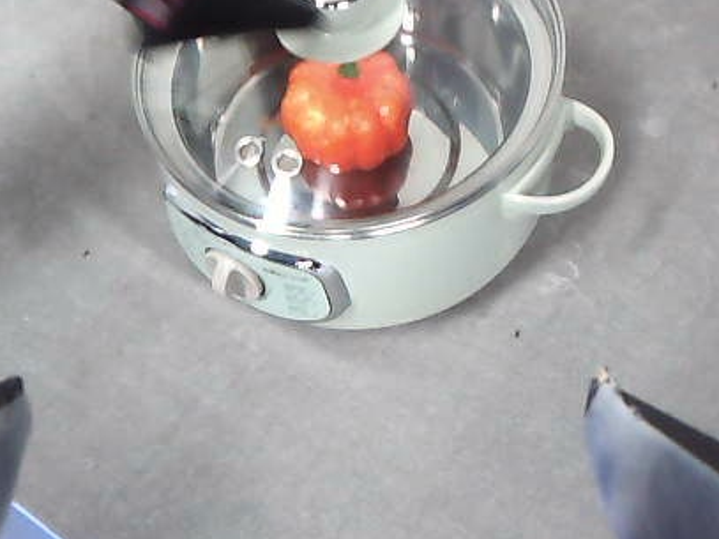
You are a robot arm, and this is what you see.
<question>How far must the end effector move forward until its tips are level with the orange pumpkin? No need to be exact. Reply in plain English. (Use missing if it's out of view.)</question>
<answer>351 mm or so.</answer>
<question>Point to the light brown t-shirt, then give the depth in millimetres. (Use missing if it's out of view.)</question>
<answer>missing</answer>
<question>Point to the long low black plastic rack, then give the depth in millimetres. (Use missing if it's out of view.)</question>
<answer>missing</answer>
